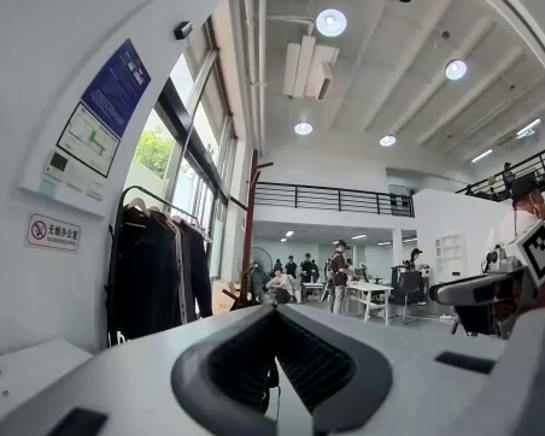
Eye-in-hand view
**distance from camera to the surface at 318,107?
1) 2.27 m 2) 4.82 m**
2)

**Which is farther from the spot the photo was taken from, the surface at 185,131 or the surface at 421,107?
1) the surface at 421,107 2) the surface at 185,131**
1)

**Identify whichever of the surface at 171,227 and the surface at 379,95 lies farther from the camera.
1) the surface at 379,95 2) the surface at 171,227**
1)

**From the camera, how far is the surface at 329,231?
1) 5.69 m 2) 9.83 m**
1)

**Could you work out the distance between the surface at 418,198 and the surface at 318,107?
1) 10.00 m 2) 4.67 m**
2)

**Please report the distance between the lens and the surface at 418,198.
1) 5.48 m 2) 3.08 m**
1)

